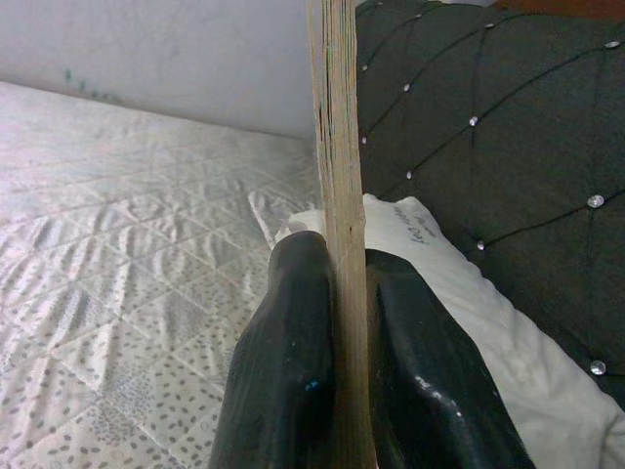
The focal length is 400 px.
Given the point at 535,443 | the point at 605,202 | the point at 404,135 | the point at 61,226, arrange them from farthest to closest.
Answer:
the point at 404,135 > the point at 61,226 > the point at 605,202 > the point at 535,443

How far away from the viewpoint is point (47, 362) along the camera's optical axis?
47.0cm

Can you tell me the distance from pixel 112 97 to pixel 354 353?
4.820 feet

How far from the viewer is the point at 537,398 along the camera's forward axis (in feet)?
1.468

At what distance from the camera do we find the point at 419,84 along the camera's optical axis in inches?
36.30

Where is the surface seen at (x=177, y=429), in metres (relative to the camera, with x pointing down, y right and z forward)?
(0.222, -0.159, 0.449)

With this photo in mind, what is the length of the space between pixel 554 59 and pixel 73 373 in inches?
32.01

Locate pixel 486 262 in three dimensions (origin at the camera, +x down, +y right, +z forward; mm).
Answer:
(51, 300, 702)

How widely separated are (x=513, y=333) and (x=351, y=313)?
1.700 ft

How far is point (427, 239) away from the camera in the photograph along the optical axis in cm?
66.6

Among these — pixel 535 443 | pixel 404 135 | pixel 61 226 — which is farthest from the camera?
pixel 404 135

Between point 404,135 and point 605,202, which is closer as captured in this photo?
point 605,202

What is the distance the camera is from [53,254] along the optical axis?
24.66 inches

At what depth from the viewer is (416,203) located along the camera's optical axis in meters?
0.856

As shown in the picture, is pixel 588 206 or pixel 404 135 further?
pixel 404 135

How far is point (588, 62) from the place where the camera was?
1.909 ft

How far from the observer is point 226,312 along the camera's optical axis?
632 millimetres

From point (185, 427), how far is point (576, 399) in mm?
452

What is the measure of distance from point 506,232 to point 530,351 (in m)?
0.234

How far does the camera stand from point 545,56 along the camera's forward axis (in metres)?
0.642

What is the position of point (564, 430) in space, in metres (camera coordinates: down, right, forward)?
(0.212, 0.266, 0.427)

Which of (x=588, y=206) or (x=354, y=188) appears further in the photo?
(x=588, y=206)

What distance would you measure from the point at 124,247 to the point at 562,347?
709mm
